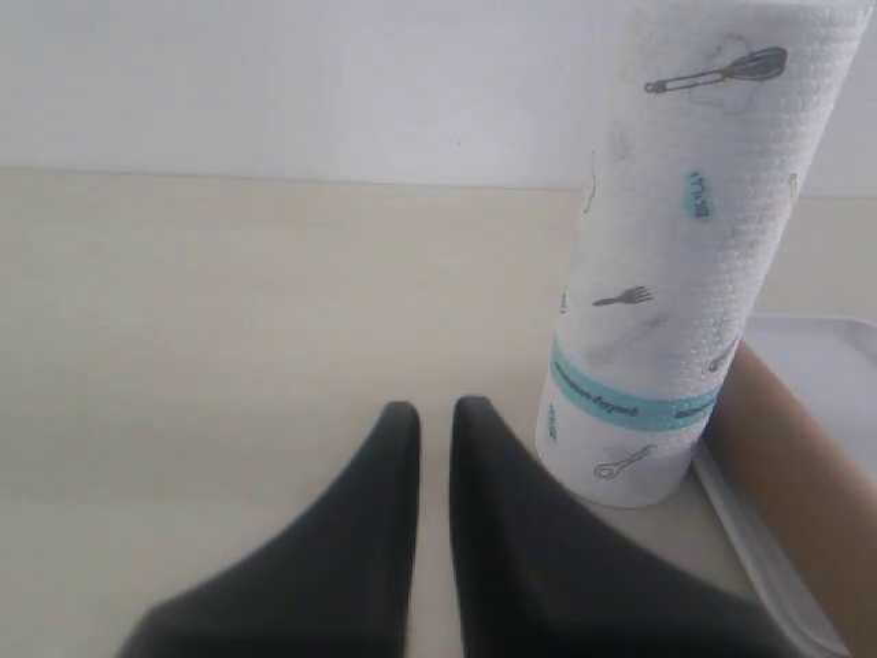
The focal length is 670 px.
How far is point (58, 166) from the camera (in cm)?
64.7
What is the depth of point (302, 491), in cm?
33.9
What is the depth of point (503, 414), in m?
0.397
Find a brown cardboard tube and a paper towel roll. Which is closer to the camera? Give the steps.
Brown cardboard tube: at (803, 466), depth ~ 31.0 cm
Paper towel roll: at (672, 247), depth ~ 26.0 cm
Compare the depths: 26.0 < 31.0
Answer: paper towel roll
